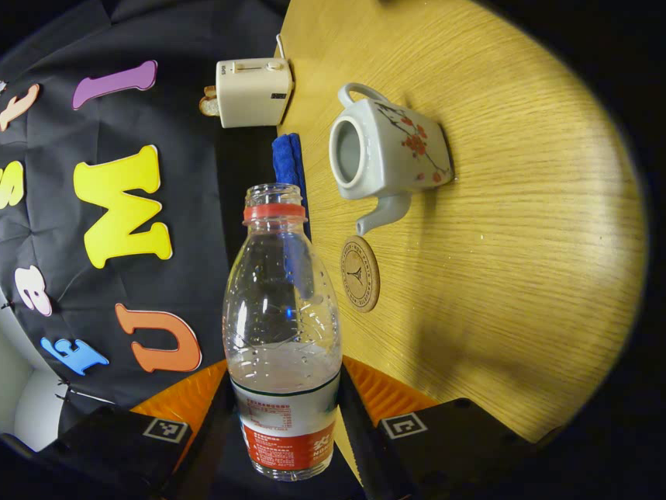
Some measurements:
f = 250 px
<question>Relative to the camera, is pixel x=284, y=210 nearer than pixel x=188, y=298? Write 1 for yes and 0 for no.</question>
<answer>1</answer>
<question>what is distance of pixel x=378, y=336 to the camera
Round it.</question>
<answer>Close to 0.32 meters.</answer>
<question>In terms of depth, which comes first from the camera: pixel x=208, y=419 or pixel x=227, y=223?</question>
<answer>Pixel x=208, y=419.</answer>
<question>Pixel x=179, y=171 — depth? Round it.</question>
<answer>The depth is 0.50 meters.</answer>
